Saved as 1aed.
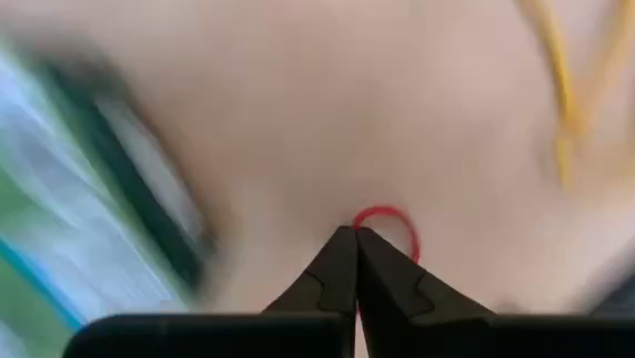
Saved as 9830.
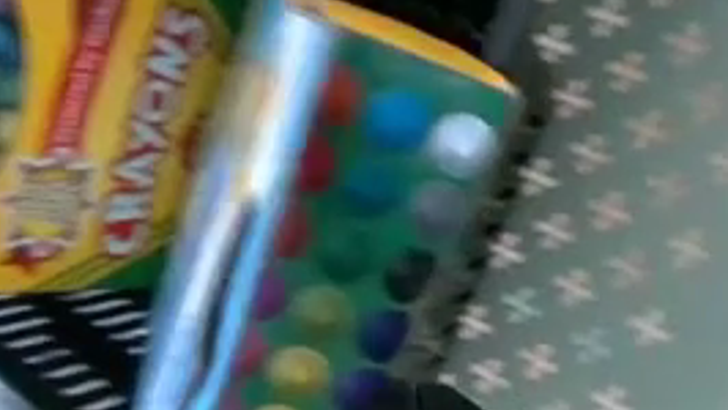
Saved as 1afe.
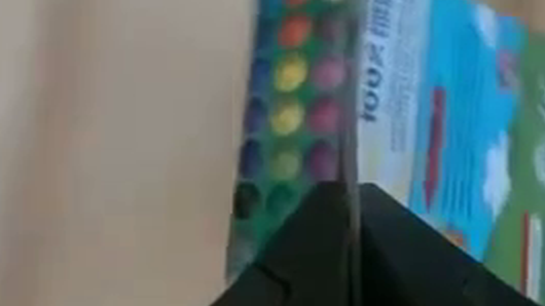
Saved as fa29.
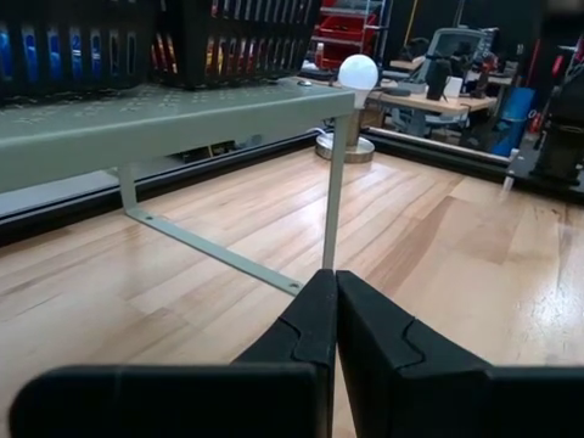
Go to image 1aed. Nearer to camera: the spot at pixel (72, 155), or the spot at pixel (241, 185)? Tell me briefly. The spot at pixel (72, 155).
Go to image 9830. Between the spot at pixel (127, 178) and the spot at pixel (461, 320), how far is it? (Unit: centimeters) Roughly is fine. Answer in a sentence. They're about 7 centimeters apart.
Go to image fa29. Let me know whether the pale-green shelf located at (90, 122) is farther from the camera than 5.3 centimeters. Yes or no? yes
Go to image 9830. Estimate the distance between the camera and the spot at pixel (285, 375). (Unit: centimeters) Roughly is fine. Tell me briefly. Depth: 15 centimeters.
